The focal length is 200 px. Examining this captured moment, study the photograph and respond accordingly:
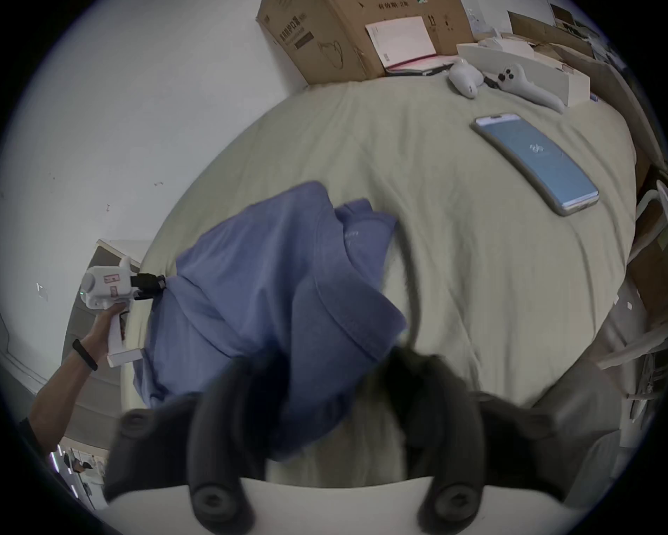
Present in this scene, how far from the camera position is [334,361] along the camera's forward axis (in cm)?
10.1

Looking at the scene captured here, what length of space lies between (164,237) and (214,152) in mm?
506

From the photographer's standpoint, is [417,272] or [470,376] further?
[417,272]

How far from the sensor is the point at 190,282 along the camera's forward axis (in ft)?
0.747

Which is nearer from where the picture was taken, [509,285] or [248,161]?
[509,285]

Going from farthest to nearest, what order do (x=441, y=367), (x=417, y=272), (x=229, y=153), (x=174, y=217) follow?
(x=174, y=217)
(x=229, y=153)
(x=417, y=272)
(x=441, y=367)

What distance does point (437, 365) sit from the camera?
0.071 meters

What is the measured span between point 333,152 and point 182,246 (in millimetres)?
400

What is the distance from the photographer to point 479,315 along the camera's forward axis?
0.092 meters

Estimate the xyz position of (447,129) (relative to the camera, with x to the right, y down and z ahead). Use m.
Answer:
(0.128, -0.155, 0.165)

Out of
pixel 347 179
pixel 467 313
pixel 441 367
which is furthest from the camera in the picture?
pixel 347 179

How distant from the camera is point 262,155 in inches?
14.42

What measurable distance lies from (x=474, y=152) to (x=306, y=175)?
0.195 m

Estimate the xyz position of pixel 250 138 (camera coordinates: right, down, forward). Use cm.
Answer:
(-29.0, -44.6, 55.7)

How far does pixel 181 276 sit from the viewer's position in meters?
0.241

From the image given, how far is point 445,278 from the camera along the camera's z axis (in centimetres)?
11.1

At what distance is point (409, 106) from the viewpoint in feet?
0.711

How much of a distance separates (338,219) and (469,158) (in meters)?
0.137

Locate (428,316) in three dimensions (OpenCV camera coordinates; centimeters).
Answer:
(5.5, 2.9, 10.6)

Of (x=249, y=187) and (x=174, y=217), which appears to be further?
(x=174, y=217)

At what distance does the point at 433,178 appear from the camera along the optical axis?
14.7cm

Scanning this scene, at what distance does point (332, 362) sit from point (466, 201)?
146 millimetres

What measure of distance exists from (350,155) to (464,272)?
183 millimetres
